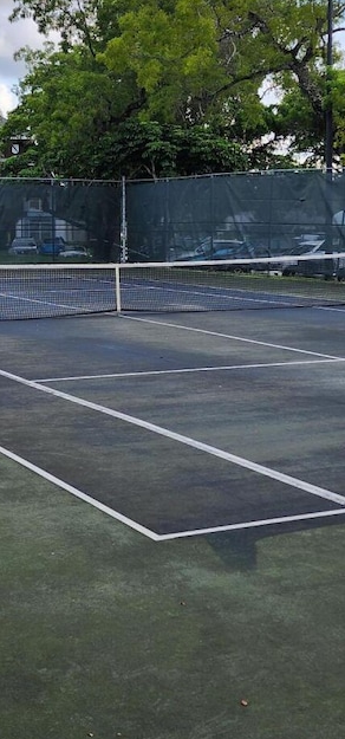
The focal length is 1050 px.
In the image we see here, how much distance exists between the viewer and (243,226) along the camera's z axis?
28740 mm

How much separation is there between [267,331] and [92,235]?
16.7 m

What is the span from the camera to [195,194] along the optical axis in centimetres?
3013

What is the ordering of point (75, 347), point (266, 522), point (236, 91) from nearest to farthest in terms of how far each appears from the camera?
point (266, 522)
point (75, 347)
point (236, 91)

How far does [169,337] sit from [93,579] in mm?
10559

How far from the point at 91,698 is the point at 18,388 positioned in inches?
283

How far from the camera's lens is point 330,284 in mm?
26104

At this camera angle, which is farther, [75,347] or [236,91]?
[236,91]

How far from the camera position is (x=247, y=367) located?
41.8 ft

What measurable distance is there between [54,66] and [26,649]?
42086mm

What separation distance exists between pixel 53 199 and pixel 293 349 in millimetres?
17828

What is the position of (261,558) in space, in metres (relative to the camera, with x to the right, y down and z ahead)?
(0.48, 1.01, 5.76)

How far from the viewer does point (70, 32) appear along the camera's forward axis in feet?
147

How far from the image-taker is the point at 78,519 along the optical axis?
637cm

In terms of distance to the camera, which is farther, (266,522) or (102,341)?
(102,341)

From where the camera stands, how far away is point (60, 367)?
1273 centimetres

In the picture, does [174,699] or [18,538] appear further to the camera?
[18,538]

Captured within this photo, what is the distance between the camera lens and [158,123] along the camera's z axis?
36.6 m

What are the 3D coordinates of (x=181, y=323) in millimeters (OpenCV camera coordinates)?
(147, -798, 17846)

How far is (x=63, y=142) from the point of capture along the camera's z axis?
131 feet

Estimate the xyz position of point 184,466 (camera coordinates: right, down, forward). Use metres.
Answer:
(0.09, 0.69, 7.70)

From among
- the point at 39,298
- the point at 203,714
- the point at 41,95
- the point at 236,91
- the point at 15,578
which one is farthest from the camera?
the point at 41,95

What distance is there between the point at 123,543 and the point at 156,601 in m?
0.88
